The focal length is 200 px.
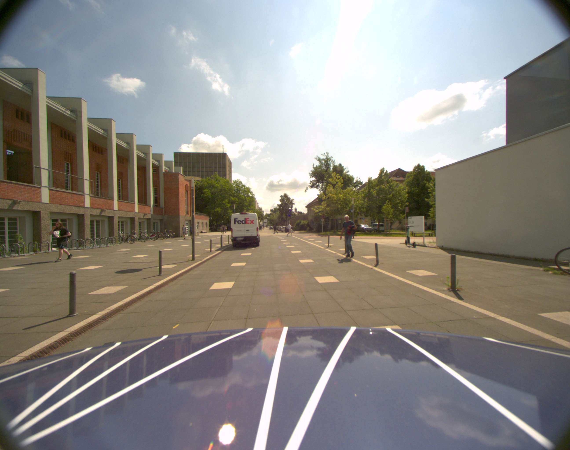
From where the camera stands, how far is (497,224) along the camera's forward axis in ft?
27.4

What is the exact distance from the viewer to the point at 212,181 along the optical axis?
62917 mm

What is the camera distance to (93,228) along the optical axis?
724 inches

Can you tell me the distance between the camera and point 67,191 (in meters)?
17.2

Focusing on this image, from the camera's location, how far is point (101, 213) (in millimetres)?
17116

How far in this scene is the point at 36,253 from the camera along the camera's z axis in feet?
37.6

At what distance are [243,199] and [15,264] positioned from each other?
60.0 meters

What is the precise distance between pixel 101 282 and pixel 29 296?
4.62ft

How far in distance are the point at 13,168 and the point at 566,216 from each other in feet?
100

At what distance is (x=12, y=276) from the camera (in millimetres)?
6966

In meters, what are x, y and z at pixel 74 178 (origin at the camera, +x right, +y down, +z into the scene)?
(-18.40, -4.24, 17.40)

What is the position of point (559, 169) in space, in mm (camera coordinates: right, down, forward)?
(8926, -1899, 6532)

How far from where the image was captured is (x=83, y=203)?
15.5 meters

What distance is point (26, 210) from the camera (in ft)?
38.9

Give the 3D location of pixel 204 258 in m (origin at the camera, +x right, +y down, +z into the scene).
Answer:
(-4.30, 1.67, 10.55)

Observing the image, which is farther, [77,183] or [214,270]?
[77,183]

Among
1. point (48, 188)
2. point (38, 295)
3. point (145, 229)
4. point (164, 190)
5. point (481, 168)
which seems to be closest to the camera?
point (38, 295)

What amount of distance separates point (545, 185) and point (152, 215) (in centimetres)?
3101

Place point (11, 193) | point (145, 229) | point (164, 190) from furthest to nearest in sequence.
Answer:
point (164, 190) > point (145, 229) > point (11, 193)

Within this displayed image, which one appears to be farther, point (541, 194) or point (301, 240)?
point (301, 240)

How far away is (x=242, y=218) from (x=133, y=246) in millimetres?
10232

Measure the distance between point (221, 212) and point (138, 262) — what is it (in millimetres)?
50564

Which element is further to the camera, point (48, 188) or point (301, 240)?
point (301, 240)
